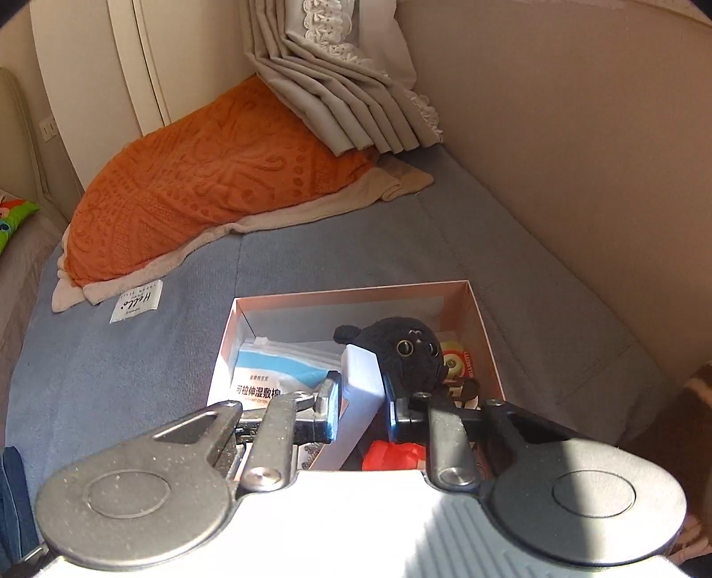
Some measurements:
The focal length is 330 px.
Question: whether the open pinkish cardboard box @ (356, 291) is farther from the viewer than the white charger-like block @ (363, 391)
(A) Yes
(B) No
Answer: A

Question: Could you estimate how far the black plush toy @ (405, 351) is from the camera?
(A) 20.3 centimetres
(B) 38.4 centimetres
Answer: A

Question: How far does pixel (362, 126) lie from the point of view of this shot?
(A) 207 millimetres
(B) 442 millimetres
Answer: B

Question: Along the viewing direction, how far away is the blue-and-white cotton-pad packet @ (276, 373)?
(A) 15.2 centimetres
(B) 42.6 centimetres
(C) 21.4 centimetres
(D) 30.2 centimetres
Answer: C

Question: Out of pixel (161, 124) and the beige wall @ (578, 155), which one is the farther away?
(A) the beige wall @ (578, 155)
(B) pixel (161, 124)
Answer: B

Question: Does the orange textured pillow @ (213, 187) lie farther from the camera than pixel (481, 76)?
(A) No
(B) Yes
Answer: B

